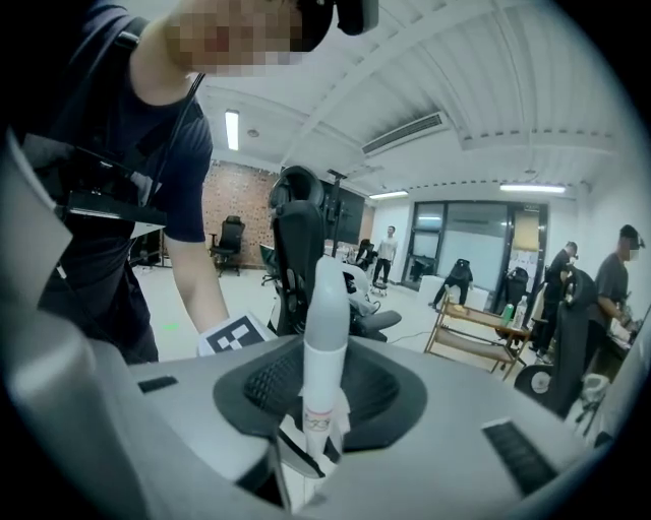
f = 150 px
So how far away from us is the surface at <446, 265> in this picture?
Answer:
Approx. 3.35 m
So how far away from us is the surface at <215, 142> in this picture?
Answer:
Approx. 2.52 m
So how far away from us is the surface at <298, 251> in this picture?
Answer:
Approx. 0.56 m
So how far away from us is the surface at <346, 258> in this picture?
Answer:
Approx. 3.83 m
